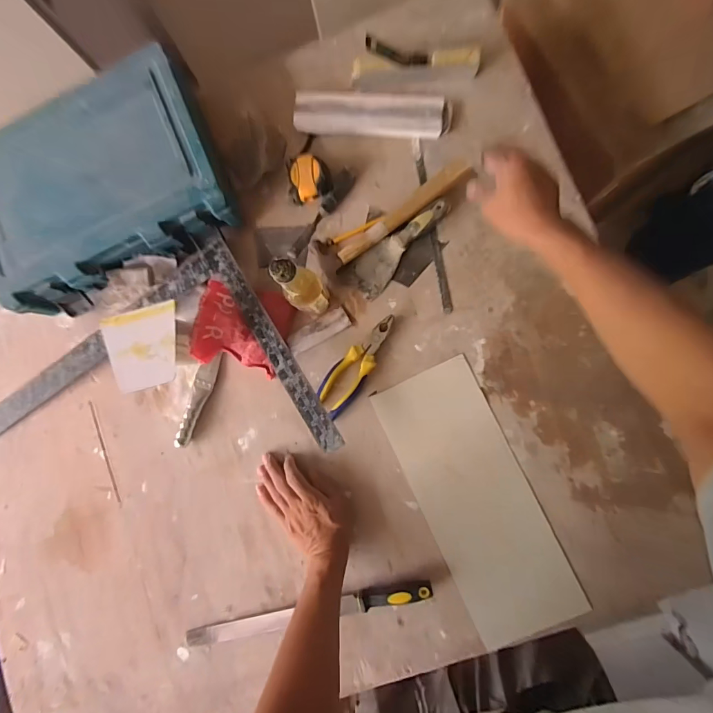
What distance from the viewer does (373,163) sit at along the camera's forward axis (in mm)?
679

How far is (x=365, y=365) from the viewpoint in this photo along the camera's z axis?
634mm

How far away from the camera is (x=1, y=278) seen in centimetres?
62.9

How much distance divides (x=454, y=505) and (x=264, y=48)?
1933 mm

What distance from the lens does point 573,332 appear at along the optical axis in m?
0.618

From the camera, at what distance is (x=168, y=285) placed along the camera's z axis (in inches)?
26.85

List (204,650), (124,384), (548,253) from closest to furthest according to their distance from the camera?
(548,253)
(124,384)
(204,650)

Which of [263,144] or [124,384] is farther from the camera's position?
[263,144]

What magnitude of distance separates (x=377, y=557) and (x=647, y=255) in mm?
1156

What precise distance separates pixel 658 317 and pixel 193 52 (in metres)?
1.960

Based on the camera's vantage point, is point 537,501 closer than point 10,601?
Yes

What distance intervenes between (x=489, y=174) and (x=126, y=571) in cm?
84.4

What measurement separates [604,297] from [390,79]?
0.521m

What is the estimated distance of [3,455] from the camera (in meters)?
0.714

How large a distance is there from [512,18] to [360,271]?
0.724 meters

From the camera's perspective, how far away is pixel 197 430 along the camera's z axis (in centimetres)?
67.8

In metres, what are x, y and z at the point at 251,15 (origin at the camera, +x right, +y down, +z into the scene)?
(-0.423, -1.370, 1.574)

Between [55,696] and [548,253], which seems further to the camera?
[55,696]

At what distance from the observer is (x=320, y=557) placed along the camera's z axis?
584 millimetres

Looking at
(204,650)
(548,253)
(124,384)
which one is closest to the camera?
(548,253)

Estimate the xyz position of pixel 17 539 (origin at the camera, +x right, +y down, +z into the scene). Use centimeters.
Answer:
(-61.2, 33.0, 70.7)

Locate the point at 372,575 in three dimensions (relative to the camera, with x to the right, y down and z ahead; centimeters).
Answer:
(2.5, 35.2, 63.1)

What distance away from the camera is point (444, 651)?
614mm
